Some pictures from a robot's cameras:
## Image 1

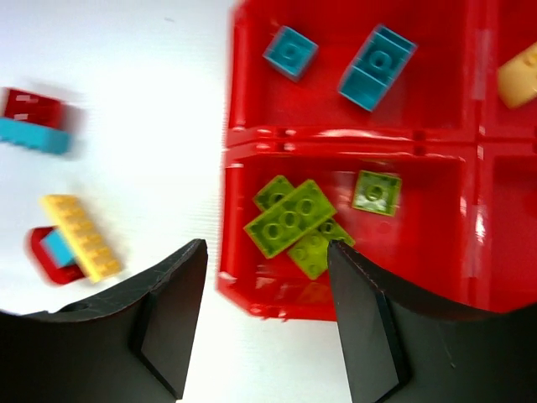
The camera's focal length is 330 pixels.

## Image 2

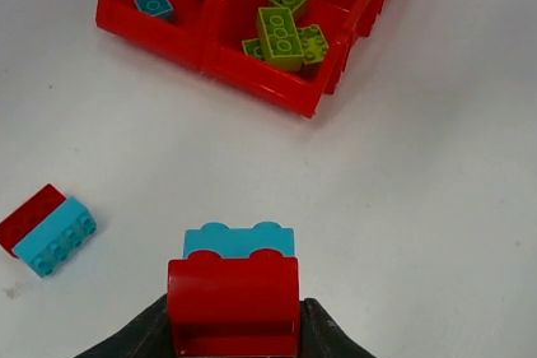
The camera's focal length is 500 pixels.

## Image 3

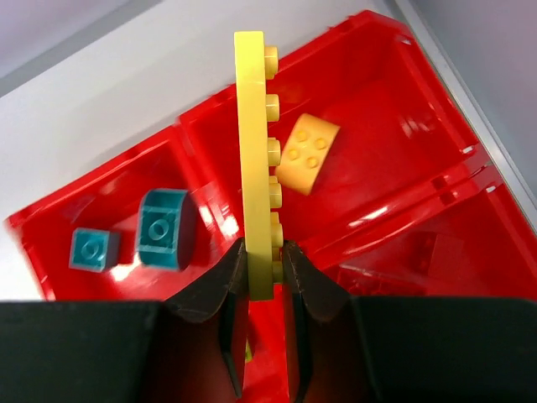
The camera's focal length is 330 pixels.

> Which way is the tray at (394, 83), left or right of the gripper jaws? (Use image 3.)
To bring the tool in line with the tray at (394, 83), nudge it right.
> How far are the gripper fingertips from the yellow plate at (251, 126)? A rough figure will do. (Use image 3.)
From the end effector fingertips to the yellow plate at (251, 126) it is 2 in.
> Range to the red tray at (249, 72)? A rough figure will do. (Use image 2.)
The red tray at (249, 72) appears at a camera distance of 18 in.
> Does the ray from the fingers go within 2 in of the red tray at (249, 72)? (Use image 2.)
no
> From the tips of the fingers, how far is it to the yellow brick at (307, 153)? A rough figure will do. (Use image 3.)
Measured at the fingertips, my distance to the yellow brick at (307, 153) is 5 in.
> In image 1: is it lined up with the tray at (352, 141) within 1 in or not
no
